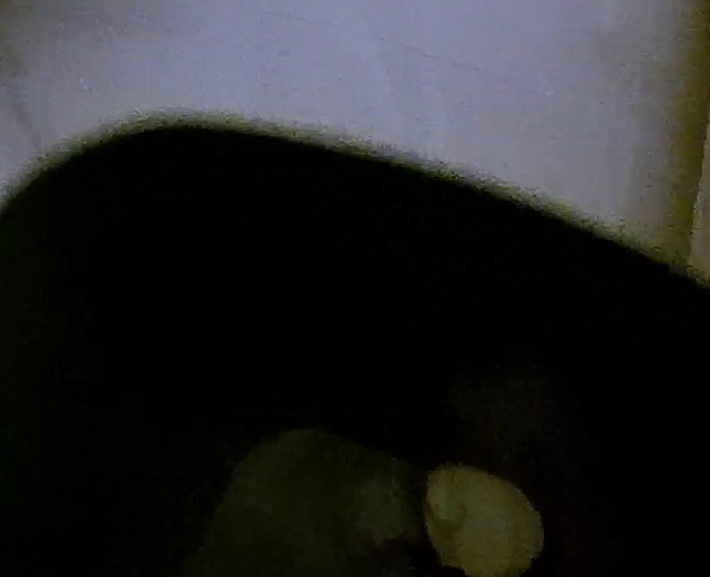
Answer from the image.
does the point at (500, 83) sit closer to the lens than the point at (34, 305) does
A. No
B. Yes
A
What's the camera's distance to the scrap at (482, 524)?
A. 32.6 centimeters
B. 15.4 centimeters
A
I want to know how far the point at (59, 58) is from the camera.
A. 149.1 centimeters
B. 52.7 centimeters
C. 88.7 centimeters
B
